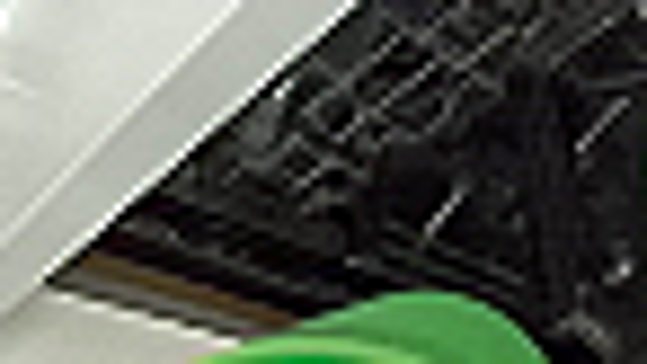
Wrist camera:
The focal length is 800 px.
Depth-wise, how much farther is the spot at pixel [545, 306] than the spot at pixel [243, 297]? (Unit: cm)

16.0 centimetres.

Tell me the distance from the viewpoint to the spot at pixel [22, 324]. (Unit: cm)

64.7 centimetres.

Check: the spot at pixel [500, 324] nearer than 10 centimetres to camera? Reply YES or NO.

NO.

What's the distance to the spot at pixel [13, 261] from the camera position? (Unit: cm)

50.5 centimetres.

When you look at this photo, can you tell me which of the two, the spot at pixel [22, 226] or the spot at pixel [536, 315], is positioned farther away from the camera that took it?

The spot at pixel [536, 315].

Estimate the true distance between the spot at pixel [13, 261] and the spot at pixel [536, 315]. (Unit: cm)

54.6 centimetres.

